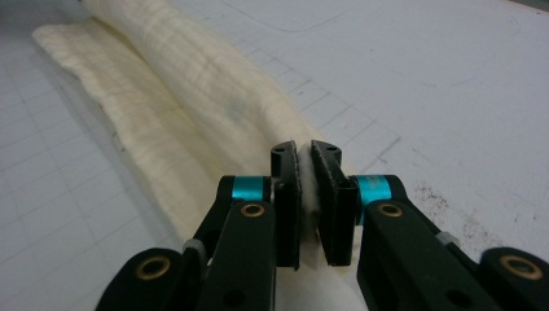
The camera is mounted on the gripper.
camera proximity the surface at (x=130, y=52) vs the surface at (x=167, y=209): the surface at (x=167, y=209)
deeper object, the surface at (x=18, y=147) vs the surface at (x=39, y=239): the surface at (x=18, y=147)
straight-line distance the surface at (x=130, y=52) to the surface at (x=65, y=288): 7.0in
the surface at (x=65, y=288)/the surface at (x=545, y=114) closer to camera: the surface at (x=65, y=288)
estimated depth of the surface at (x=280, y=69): 8.7in
